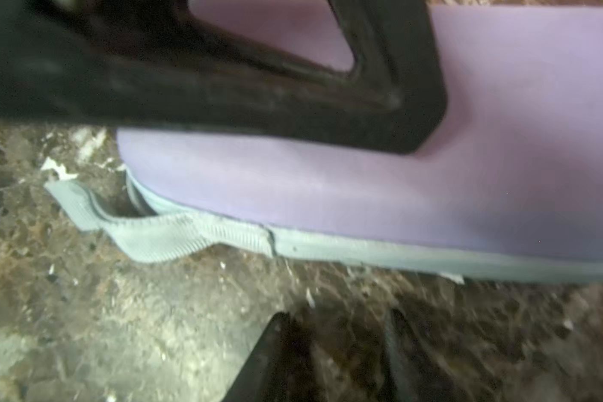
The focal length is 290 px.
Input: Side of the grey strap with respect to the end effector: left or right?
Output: Easy: left.
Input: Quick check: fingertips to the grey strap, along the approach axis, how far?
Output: That'd be 15 mm.
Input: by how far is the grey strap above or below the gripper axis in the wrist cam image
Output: Move 21 mm up.
